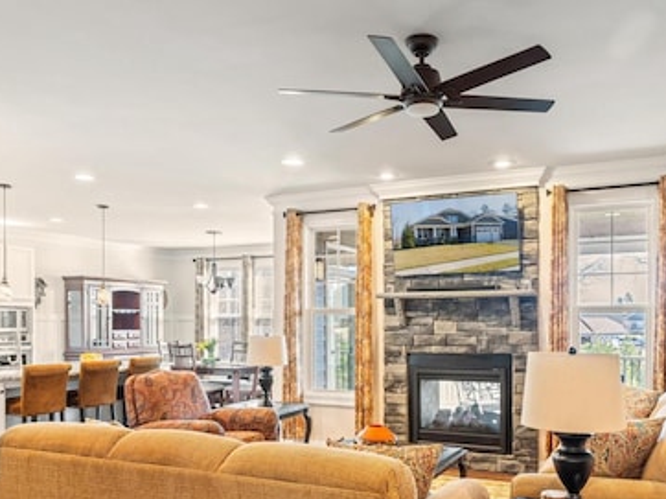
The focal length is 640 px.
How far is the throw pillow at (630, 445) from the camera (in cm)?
289.8
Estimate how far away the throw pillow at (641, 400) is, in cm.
440.6
